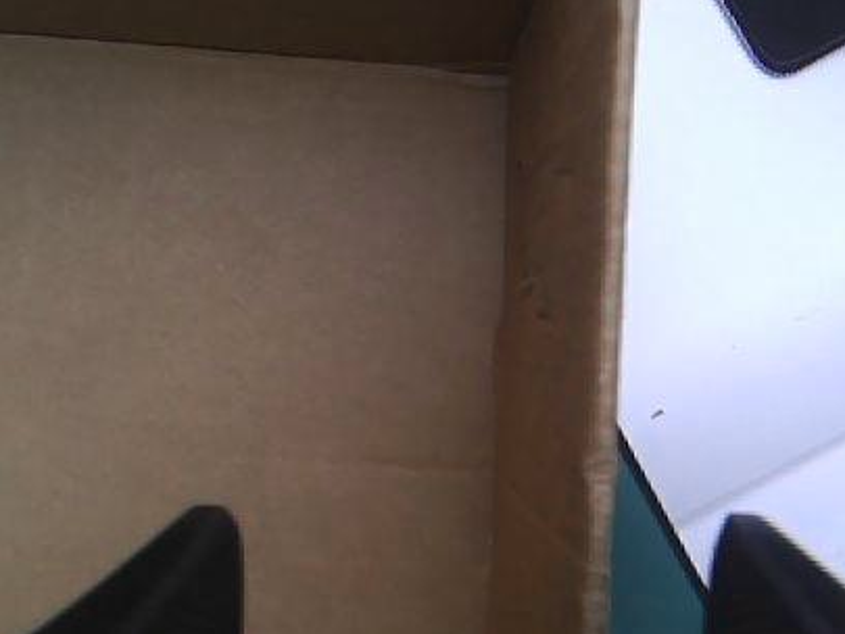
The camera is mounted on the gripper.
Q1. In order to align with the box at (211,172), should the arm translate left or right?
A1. Left

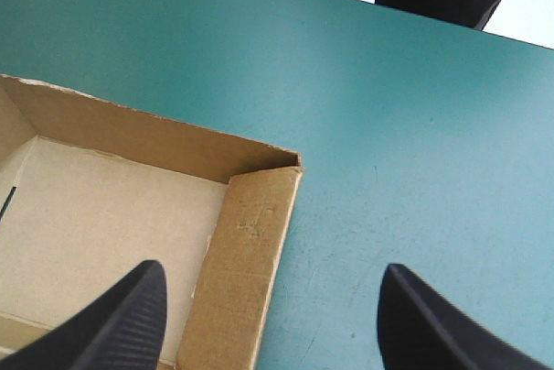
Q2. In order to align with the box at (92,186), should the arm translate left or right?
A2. Left

